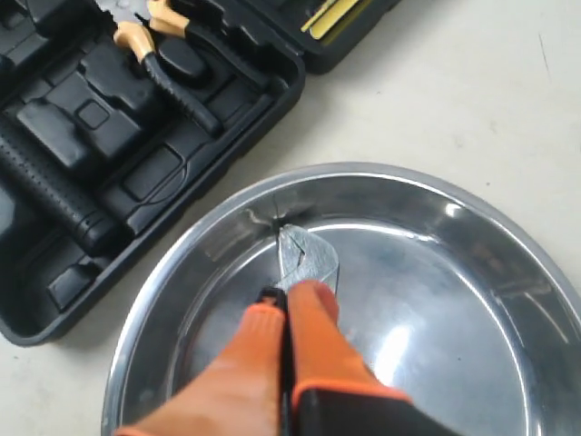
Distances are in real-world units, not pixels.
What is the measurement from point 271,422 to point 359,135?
0.24 m

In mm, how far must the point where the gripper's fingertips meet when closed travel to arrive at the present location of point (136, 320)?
117

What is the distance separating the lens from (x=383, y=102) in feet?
0.95

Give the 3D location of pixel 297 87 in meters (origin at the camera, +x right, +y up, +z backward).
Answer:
(0.005, 0.065, -0.262)

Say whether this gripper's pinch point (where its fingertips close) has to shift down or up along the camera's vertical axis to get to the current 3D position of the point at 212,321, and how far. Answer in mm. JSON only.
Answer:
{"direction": "down", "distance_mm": 35}

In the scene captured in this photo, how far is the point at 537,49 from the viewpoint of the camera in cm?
30.5

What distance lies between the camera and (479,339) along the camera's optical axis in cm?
24.4

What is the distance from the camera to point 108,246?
23.5cm

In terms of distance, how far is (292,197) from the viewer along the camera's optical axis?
24.3 centimetres

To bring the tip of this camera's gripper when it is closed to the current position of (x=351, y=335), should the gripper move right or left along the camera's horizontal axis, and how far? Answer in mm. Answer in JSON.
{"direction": "right", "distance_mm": 35}

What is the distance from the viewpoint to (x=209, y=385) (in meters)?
0.07

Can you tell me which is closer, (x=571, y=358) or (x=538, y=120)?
(x=571, y=358)

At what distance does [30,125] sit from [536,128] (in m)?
0.30

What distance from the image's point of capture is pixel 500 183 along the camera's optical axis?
27.4cm

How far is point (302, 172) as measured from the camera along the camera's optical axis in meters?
0.24

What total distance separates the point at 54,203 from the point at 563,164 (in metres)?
0.29

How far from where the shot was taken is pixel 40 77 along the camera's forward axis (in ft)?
0.89

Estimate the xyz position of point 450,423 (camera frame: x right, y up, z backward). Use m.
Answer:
(0.083, -0.115, -0.231)

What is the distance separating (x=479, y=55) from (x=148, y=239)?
24.3cm

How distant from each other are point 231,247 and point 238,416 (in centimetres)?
18.6

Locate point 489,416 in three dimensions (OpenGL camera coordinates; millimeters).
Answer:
(103, -112, -232)

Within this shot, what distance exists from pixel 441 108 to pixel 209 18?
0.16 meters

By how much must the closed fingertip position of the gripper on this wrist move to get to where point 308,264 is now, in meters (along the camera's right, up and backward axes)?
(0.011, -0.005, -0.127)
